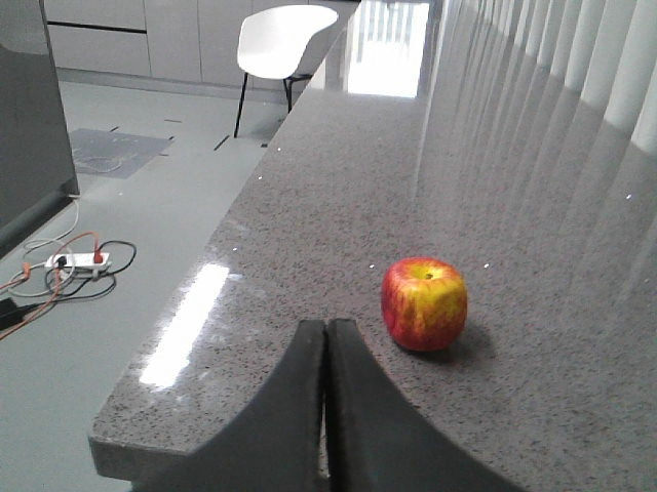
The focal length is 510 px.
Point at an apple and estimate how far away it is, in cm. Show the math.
Position in the image: (423, 289)
Edges: (423, 257), (423, 351)
Span in the image = 351 - 257 = 94 px
True span ≈ 7.7 cm
Depth = focal length × true span / span in the image = 510 × 7.7 / 94 = 41.8 cm
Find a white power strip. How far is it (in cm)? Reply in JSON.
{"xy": [83, 260], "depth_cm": 192.0}
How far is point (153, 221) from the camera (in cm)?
229.5
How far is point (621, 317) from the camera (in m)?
0.486
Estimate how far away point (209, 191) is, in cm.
260.6
